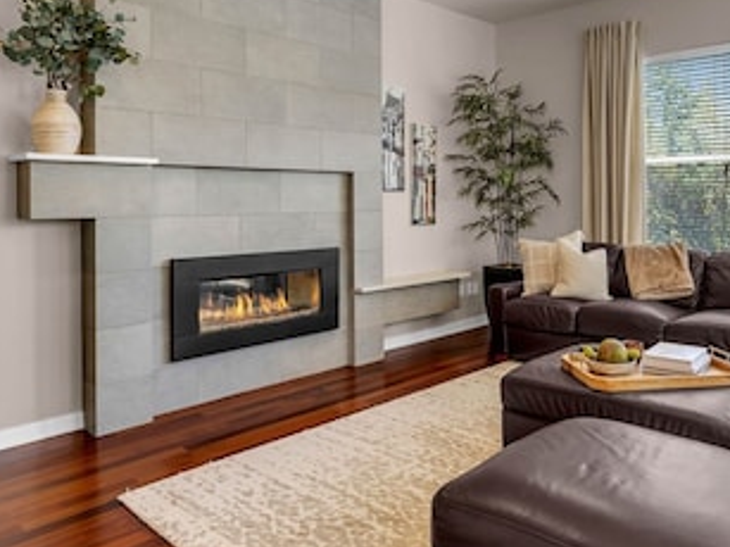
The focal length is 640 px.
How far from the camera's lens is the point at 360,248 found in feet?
15.0

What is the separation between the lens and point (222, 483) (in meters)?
2.80

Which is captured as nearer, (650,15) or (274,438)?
(274,438)

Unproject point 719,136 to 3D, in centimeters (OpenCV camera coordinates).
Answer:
(265, -102, 436)

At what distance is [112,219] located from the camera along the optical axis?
338cm

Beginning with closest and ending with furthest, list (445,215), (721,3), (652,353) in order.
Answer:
1. (652,353)
2. (721,3)
3. (445,215)

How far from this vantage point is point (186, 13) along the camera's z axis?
3544 mm

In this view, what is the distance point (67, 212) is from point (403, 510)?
2065mm

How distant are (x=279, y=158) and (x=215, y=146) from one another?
438mm

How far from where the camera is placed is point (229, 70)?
12.3 feet

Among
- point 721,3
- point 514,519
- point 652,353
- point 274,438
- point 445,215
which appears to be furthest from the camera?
point 445,215

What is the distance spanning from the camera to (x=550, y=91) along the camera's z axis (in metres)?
5.30

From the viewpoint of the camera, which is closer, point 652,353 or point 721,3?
point 652,353

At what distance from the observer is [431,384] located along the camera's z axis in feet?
13.4

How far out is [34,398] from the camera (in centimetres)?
343

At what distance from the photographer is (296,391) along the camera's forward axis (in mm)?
4078

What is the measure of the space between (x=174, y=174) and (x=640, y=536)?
3.08m

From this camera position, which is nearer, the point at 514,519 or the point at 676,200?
the point at 514,519

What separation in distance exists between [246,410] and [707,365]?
2.42 meters

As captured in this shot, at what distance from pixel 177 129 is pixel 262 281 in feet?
3.55

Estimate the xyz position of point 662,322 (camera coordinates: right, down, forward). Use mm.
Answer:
(1757, 281, 3590)

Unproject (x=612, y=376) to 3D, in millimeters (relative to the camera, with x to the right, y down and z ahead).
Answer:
(990, 403, 2470)

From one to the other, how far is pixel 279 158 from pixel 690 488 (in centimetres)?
313
